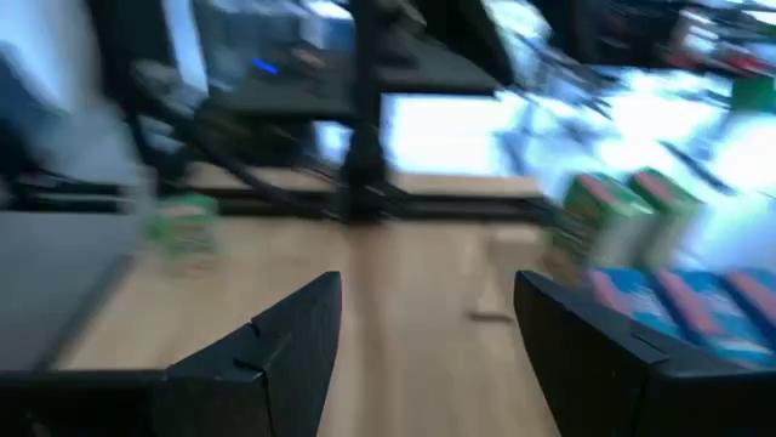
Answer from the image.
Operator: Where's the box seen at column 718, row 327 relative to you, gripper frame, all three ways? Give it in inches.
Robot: Looks like 7.5 in to the right, 3.7 in down and 4.3 in forward.
